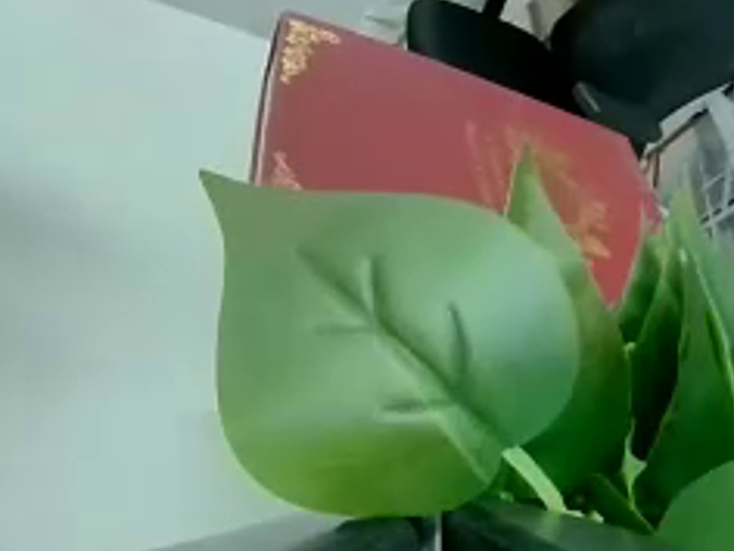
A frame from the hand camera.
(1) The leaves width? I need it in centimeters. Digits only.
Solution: 7.8
